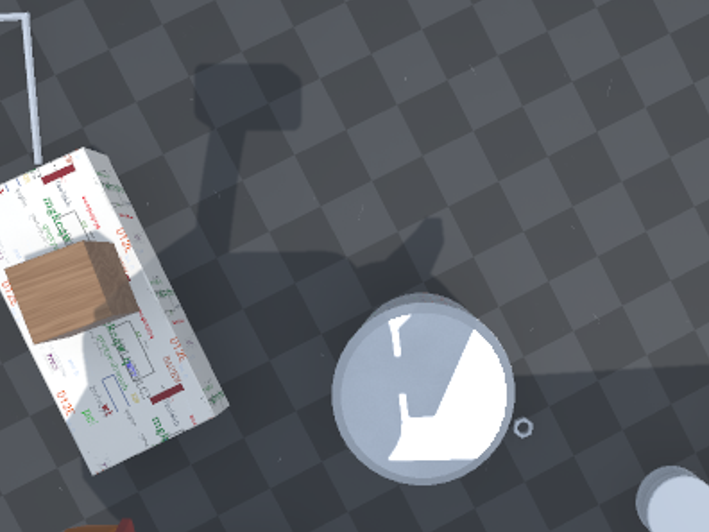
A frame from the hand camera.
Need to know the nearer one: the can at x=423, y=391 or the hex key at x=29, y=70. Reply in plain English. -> Looking at the can at x=423, y=391 and the hex key at x=29, y=70, what sits nearer the lens is the can.
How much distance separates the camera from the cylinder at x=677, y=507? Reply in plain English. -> The photo places the cylinder at x=677, y=507 at a depth of 15.0 in.
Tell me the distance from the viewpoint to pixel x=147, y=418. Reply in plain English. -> Relative to the camera, pixel x=147, y=418 sits at a depth of 15.5 in.
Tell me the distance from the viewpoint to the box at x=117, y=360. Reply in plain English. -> The scene depth at the box at x=117, y=360 is 15.5 in.
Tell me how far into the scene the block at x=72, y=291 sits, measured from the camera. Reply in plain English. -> The estimated depth of the block at x=72, y=291 from the camera is 14.1 in.
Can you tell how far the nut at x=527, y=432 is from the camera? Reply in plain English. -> The nut at x=527, y=432 has a depth from the camera of 15.9 in.
